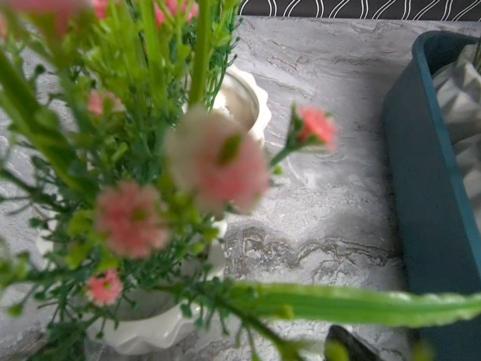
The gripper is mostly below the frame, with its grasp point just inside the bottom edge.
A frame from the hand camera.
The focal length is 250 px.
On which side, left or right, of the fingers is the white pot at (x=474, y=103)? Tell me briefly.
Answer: My answer: right.
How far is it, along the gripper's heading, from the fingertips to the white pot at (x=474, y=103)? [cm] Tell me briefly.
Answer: Roughly 14.9 cm ahead of the tips.
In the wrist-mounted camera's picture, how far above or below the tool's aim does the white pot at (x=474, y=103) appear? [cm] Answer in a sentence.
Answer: Go 6.4 cm up.
